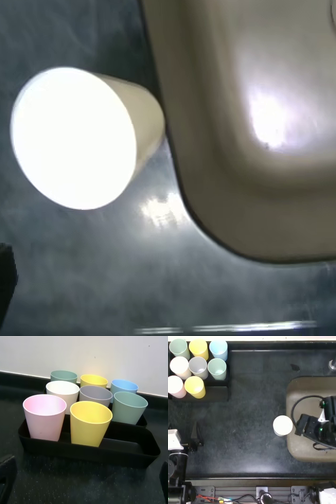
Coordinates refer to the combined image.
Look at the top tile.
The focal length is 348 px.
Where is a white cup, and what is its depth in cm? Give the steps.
Pixel: (78, 137)
Edge pixels: (64, 206), (102, 75)
Size in pixels = √((102 - 64)² + (206 - 75)²) = 136 px
Physical size ≈ 7.8 cm
Distance from the camera = focal length × physical size / size in pixels = 348 × 7.8 / 136 = 20.0 cm
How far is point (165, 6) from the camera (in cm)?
31.8
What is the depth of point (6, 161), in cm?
30.7
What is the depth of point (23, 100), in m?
0.19
